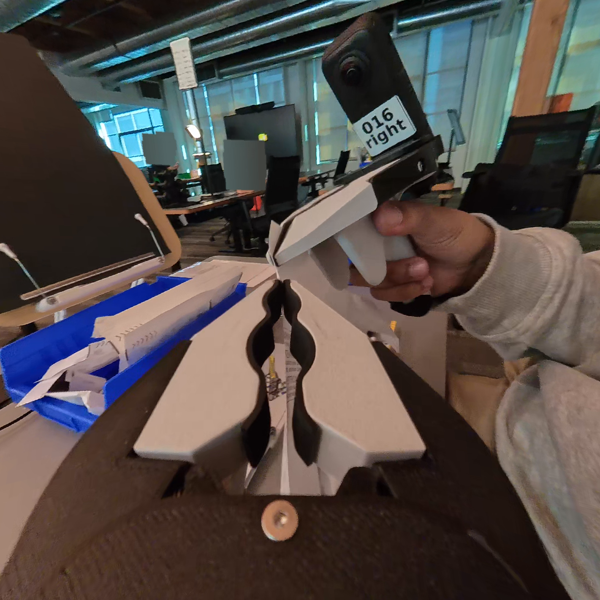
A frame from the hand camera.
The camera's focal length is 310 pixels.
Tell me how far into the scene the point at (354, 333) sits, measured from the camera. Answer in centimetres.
9.9 cm
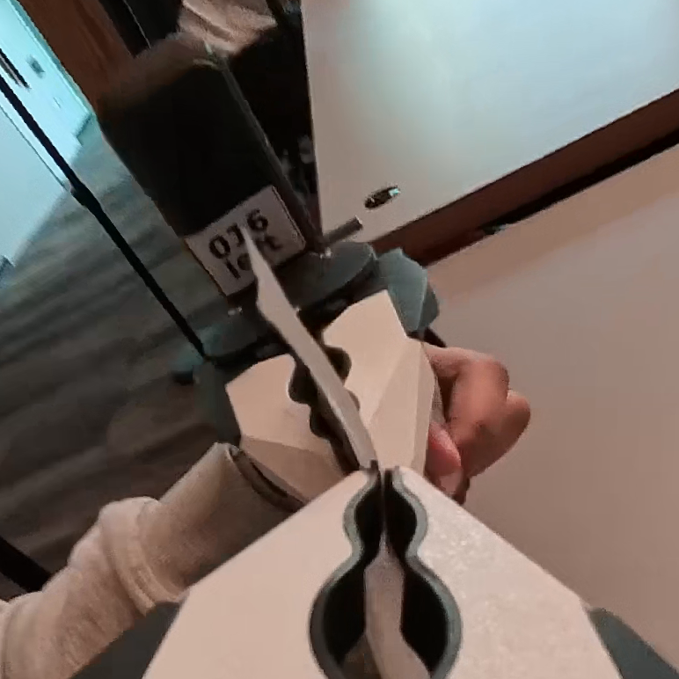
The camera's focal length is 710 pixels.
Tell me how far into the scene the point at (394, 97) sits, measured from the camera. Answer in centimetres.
93.2 cm
